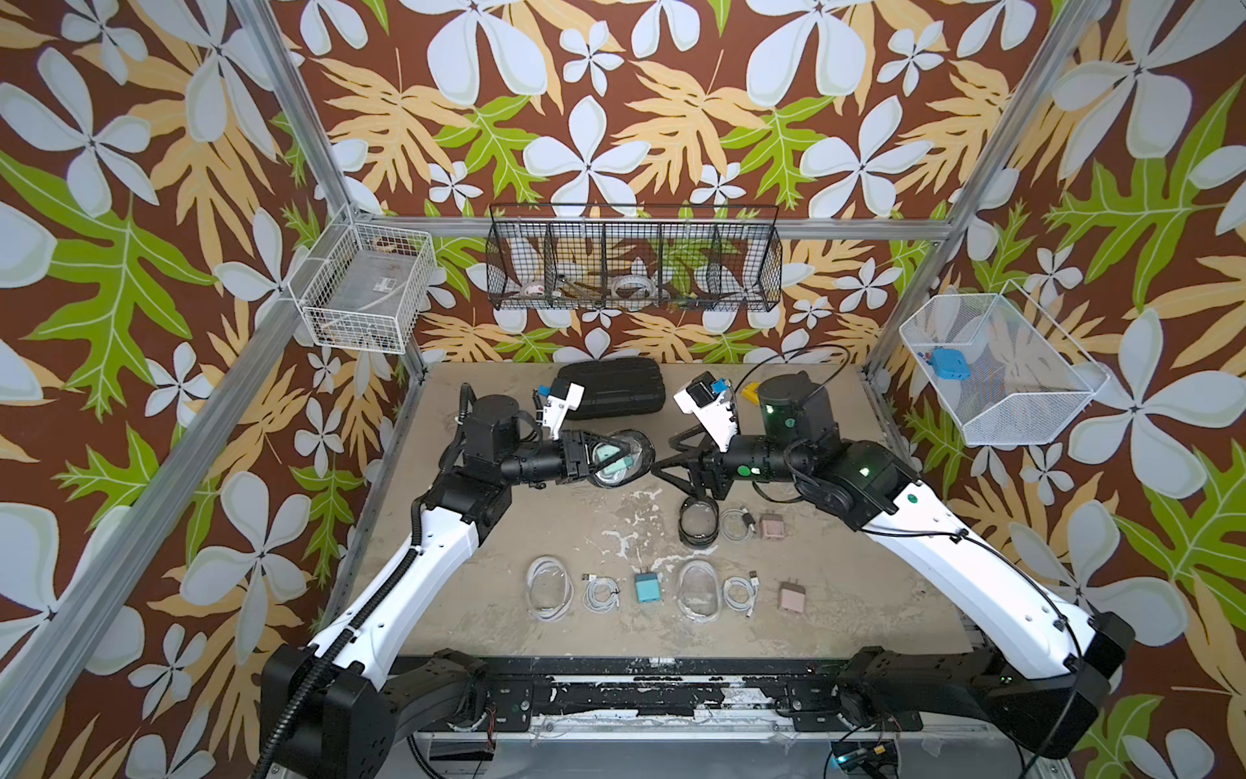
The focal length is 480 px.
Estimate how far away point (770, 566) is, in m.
0.913
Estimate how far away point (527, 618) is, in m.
0.844
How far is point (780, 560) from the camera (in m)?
0.919
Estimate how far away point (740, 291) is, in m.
1.121
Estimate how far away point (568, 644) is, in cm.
82.7
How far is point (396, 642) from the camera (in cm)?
44.9
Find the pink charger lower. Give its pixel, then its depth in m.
(792, 594), 0.855 m
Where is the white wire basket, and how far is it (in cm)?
(366, 287), 87.0 cm
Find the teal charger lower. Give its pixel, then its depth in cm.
(647, 585), 86.4 cm
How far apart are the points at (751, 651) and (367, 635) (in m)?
0.631
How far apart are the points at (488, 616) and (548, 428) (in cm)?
40.6
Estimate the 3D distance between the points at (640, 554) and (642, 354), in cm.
53.9
